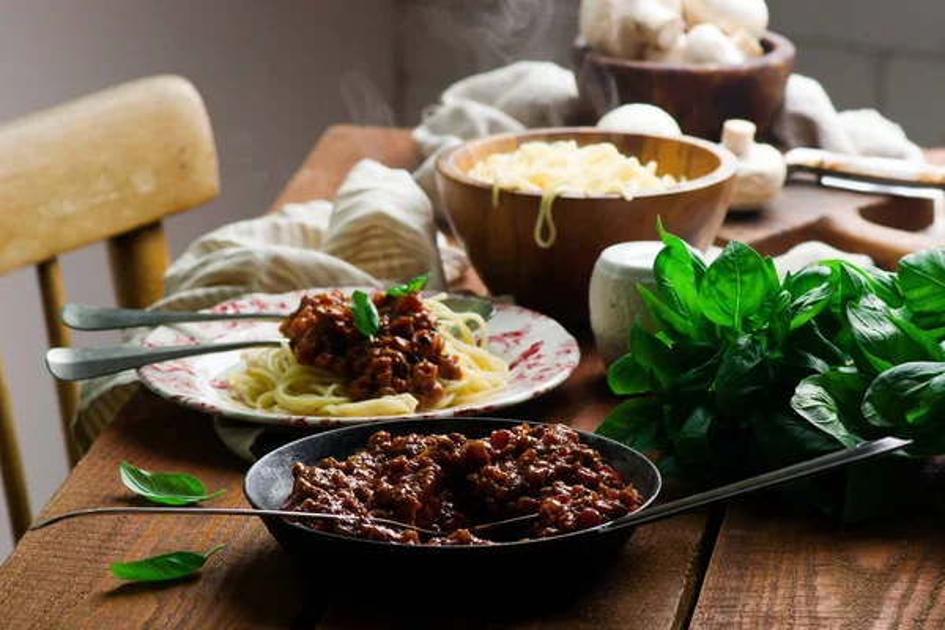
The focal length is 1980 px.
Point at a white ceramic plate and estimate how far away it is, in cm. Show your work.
Position in the image: (211, 388)
Opposite edges: (139, 372), (580, 356)
Apparent span = sqrt((580 - 139)^2 + (372 - 356)^2) = 441 px
Real span: about 26.9 cm
Depth = focal length * real span / apparent span = 1980 * 26.9 / 441 = 120.8 cm
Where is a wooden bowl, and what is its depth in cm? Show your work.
Position in the image: (578, 216)
Opposite edges: (462, 238), (733, 185)
Apparent span = sqrt((733 - 462)^2 + (238 - 185)^2) = 276 px
Real span: about 18.4 cm
Depth = focal length * real span / apparent span = 1980 * 18.4 / 276 = 132.0 cm
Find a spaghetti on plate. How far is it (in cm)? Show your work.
Position in the image: (370, 359)
Opposite edges: (229, 378), (496, 356)
Apparent span = sqrt((496 - 229)^2 + (378 - 356)^2) = 268 px
Real span: about 15.8 cm
Depth = focal length * real span / apparent span = 1980 * 15.8 / 268 = 116.7 cm
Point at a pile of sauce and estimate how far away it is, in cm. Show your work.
Position in the image: (465, 484)
Opposite edges: (292, 493), (629, 484)
Apparent span = sqrt((629 - 292)^2 + (493 - 484)^2) = 337 px
Real span: about 16.6 cm
Depth = focal length * real span / apparent span = 1980 * 16.6 / 337 = 97.5 cm
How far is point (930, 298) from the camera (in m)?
1.025
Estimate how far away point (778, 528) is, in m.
1.022
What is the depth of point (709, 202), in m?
1.313
